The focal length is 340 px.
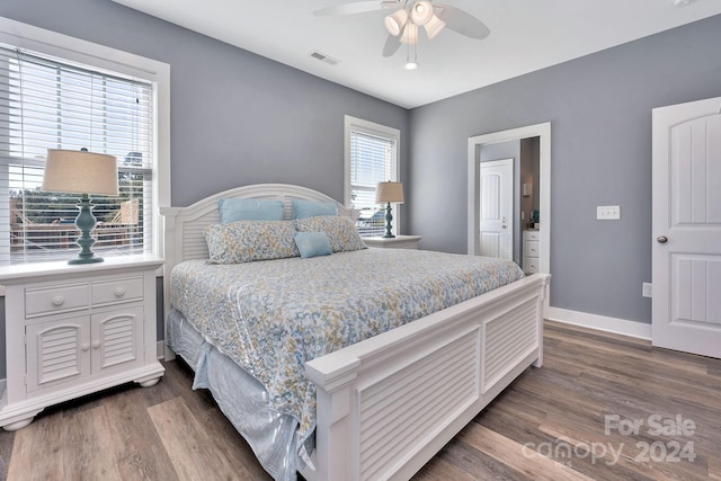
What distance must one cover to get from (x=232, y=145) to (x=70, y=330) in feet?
5.91

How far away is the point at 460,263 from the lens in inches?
85.4

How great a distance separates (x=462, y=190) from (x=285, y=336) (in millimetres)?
3565

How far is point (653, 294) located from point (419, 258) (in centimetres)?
208

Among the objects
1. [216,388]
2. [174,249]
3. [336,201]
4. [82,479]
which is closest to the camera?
[82,479]

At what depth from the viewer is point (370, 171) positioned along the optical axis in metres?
4.39

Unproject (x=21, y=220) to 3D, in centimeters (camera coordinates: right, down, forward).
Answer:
(-213, -13, 214)

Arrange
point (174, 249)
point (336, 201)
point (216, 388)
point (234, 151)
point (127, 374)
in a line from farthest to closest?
point (336, 201)
point (234, 151)
point (174, 249)
point (127, 374)
point (216, 388)

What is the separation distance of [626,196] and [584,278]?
33.1 inches

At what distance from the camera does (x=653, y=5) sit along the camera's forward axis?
8.04 ft

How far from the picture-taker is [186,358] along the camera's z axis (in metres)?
2.25

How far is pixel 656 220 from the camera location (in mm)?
2789

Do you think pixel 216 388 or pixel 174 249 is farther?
pixel 174 249

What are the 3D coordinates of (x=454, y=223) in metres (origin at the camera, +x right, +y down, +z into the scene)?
(1.21, -0.22, 4.38)

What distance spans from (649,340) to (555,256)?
102cm

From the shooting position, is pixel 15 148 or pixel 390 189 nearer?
pixel 15 148

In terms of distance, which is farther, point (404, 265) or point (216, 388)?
point (404, 265)

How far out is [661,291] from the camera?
277cm

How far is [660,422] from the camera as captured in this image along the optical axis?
178 cm

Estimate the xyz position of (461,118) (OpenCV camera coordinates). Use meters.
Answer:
(1.24, -1.50, 4.21)

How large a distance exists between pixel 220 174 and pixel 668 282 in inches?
150

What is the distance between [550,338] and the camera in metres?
3.02

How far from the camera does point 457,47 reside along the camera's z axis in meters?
3.03
